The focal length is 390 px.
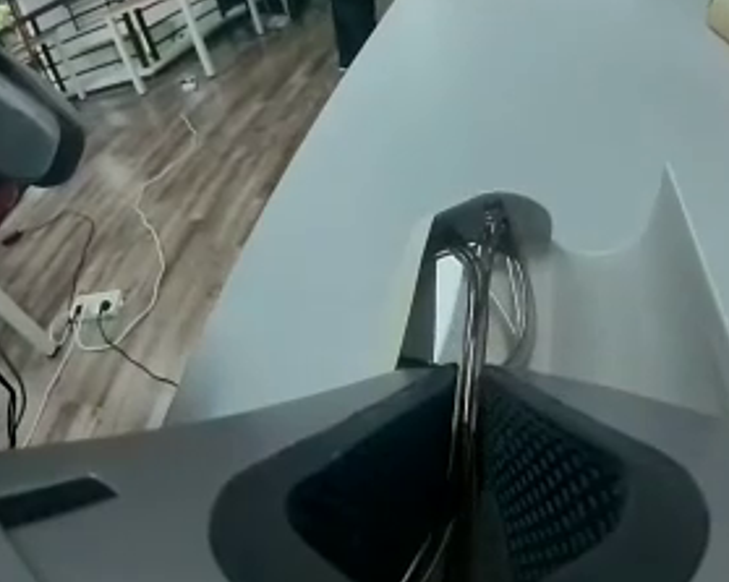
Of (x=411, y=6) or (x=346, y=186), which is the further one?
(x=411, y=6)

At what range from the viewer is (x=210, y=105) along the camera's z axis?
239.5 cm

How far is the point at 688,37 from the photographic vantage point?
0.805 feet

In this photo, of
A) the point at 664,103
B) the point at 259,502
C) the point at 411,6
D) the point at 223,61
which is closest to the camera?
the point at 259,502

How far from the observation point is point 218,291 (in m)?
1.335

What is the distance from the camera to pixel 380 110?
0.887ft

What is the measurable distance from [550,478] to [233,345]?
0.129 m

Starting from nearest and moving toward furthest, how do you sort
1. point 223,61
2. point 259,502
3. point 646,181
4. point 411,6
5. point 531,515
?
point 259,502 → point 531,515 → point 646,181 → point 411,6 → point 223,61

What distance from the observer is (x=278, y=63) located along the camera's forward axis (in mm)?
2644

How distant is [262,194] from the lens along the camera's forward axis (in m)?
1.613

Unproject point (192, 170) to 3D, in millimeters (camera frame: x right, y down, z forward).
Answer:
(-862, -544, 1885)

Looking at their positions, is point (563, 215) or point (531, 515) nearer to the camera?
point (531, 515)

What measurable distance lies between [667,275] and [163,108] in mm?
3188

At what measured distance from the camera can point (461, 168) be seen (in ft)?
0.672

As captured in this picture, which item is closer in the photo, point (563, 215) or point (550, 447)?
point (550, 447)

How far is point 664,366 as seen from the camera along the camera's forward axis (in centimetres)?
11.3

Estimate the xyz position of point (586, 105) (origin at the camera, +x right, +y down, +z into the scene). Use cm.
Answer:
(14.6, -12.0, 21.4)

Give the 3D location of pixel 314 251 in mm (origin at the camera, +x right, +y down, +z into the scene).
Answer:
(-24, -18, 193)

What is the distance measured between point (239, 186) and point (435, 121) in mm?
1601

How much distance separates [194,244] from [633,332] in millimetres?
1589

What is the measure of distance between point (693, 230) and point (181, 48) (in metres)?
4.443

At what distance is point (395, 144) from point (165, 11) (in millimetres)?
4600

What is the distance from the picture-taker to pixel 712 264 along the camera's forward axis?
12.4cm
